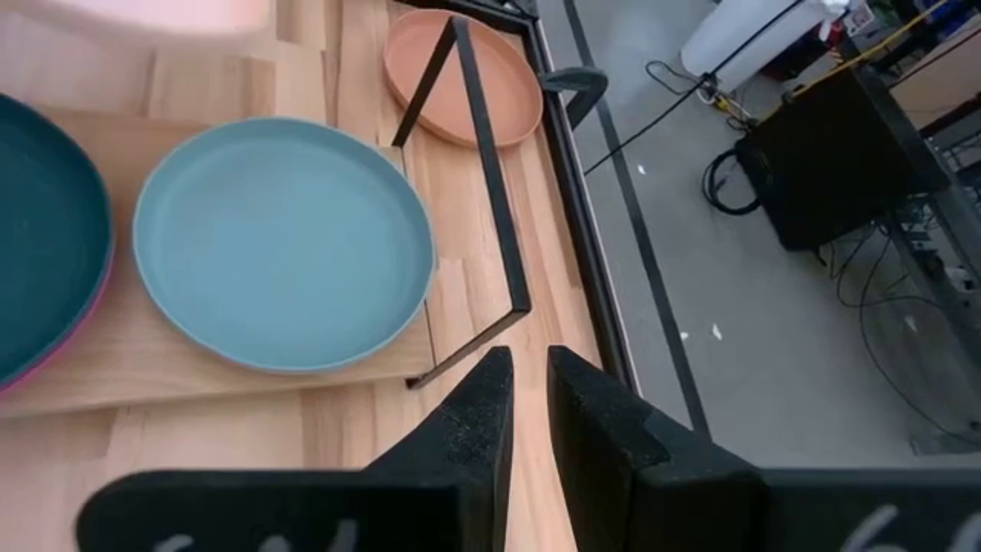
- Would the test x < width / 2 evaluate to true for the round matte light blue plate near (x=284, y=247)?
- yes
- Would swinging the camera left bring the round matte light blue plate near (x=284, y=247) closer to the middle of the image?
- yes
